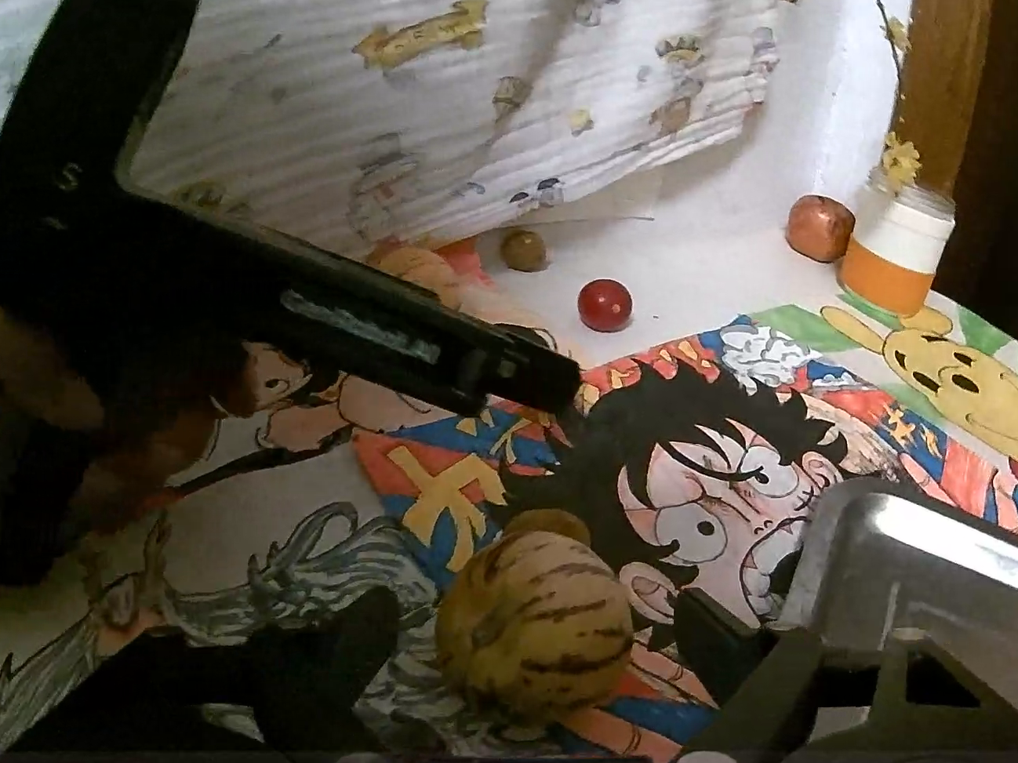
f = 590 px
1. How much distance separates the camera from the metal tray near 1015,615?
about 7.1 in
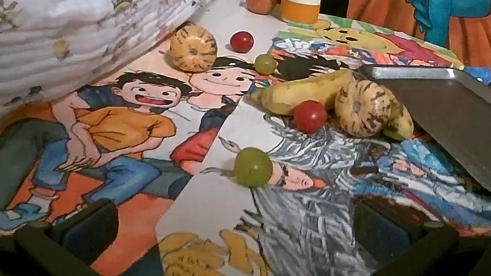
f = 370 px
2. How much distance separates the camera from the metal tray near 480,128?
about 14.4 in
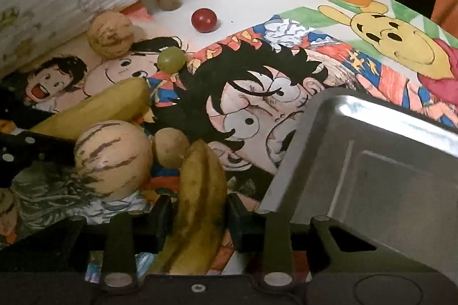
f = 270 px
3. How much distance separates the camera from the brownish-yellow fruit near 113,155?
about 6.0 in
